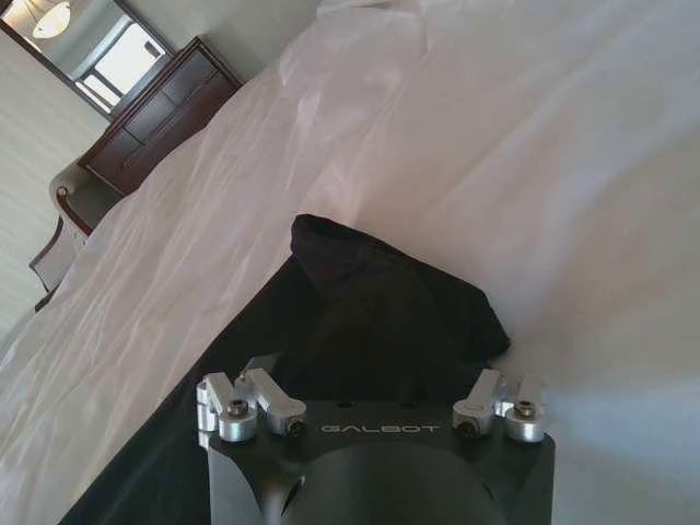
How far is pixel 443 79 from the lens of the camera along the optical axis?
1.150ft

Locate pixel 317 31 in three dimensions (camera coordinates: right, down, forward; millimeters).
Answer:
(-66, -578, 1045)

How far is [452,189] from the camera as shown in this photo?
264 mm

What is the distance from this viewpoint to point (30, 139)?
3124mm

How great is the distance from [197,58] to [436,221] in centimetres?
291.9

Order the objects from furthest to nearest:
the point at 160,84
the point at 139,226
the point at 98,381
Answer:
the point at 160,84
the point at 139,226
the point at 98,381

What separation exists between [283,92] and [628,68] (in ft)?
2.10

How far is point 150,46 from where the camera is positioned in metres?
2.99

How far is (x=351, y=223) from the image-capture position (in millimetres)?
325

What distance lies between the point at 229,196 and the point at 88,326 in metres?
0.29

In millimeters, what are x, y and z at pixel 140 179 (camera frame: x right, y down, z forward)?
(-1417, -602, 2962)

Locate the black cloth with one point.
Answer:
[383,307]

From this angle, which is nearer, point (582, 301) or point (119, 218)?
point (582, 301)

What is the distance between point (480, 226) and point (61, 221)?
3952mm

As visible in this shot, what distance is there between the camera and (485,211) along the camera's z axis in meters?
0.24

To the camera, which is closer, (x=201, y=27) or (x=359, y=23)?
(x=359, y=23)

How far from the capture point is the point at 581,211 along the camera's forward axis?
0.658ft

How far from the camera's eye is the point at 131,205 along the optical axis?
133.4 cm
